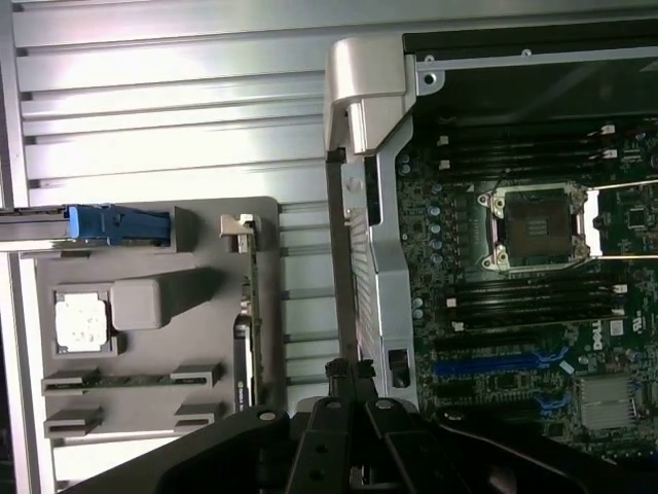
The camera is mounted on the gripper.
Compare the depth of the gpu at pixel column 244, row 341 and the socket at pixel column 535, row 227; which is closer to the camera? The gpu
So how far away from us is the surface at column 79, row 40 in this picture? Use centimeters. 36.6 cm
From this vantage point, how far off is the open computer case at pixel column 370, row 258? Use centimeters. 21.7 cm
